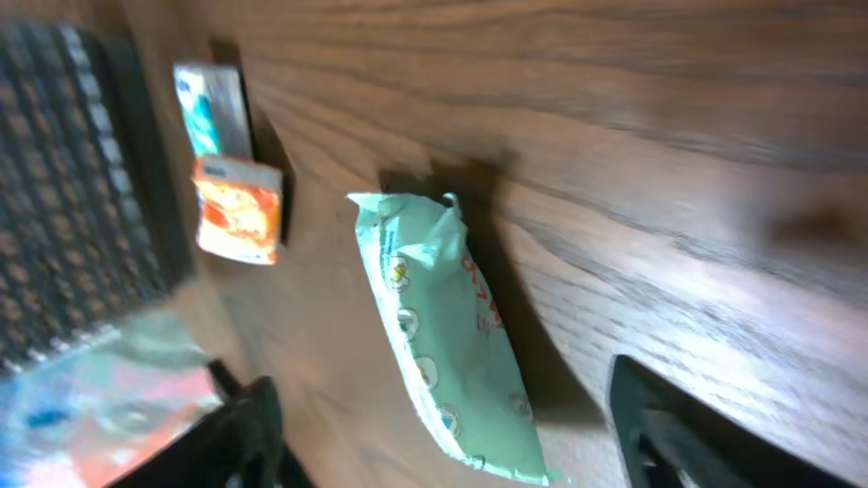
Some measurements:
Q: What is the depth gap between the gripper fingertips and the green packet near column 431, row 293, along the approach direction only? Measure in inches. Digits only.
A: 2
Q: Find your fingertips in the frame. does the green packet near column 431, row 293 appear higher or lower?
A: higher
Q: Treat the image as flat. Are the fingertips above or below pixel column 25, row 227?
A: below
